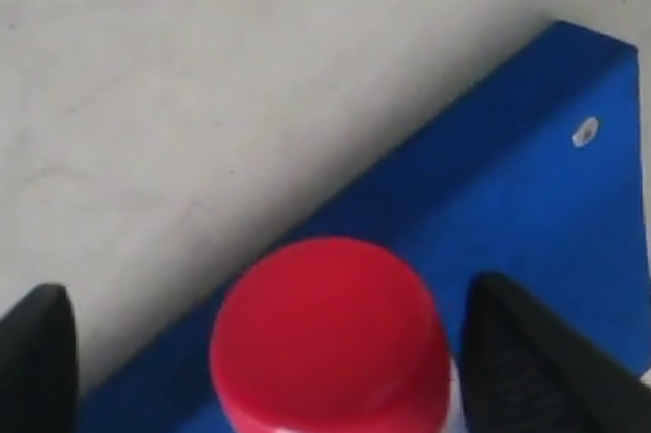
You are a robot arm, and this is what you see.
- What forward advance puts the fingertips level with the binder (centimetres)?
- about 6.8 cm
- Figure out the distance from the fingertips to the red cap. Measure in centimetres.
- about 1.8 cm
- left or right of the jaws: the binder
- right
